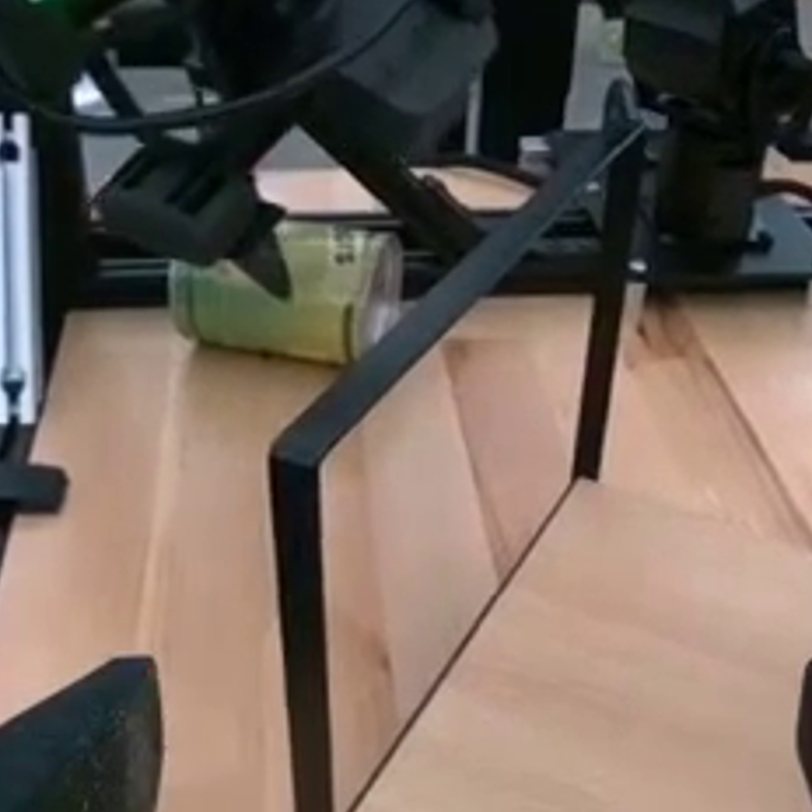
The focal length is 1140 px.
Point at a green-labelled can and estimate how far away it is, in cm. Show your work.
Location: (334, 320)
Endpoints: (274, 355), (295, 220)
Size in the image = √((295 − 274)² + (355 − 220)²) = 137 px
True size ≈ 6.7 cm
Depth = focal length × true size / size in the image = 1140 × 6.7 / 137 = 55.8 cm
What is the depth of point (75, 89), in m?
0.370
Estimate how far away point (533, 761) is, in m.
0.324
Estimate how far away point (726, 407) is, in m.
0.548
